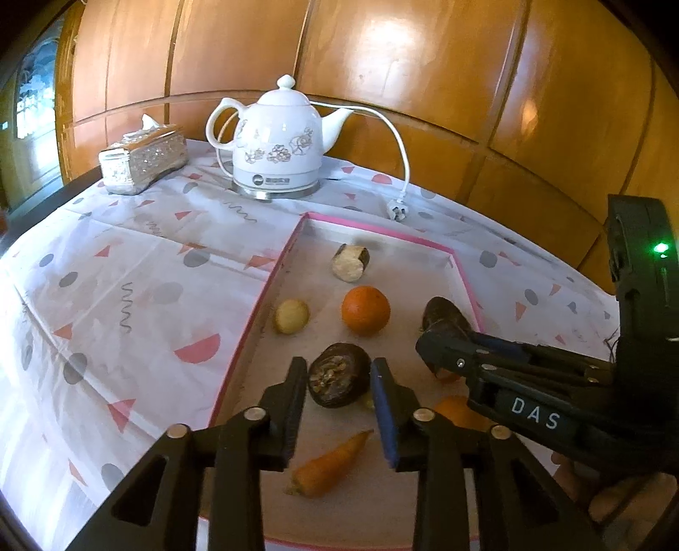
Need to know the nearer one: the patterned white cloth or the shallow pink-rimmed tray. The patterned white cloth is closest.
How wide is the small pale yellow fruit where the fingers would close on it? It measures about 0.028 m.
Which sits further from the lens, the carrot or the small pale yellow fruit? The small pale yellow fruit, I'd say.
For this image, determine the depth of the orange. The orange sits about 0.191 m away.
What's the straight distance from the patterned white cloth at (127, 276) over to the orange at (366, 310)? Somewhere around 0.247 m.
